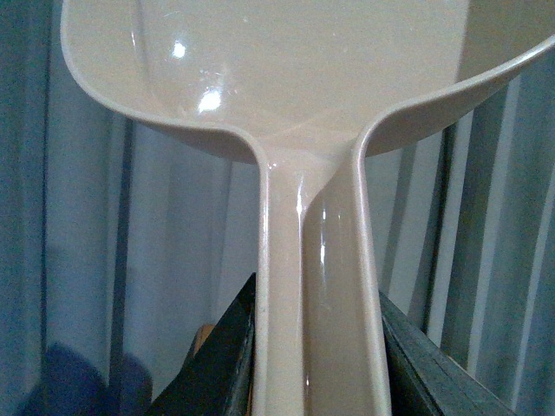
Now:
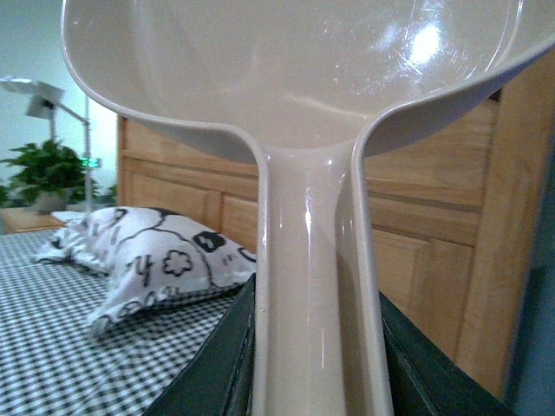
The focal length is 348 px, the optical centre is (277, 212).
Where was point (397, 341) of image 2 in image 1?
on the gripper
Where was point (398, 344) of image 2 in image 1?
on the gripper
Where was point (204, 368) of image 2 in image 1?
on the gripper
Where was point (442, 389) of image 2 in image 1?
on the gripper
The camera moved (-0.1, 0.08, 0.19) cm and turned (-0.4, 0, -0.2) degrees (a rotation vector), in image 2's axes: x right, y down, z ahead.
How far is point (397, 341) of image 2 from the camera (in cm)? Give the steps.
Match in image 1: it moves with the camera, so can't triangulate
Depth ≈ 7.4 cm
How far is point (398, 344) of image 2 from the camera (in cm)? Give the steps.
Match in image 1: it moves with the camera, so can't triangulate
Depth ≈ 7.3 cm
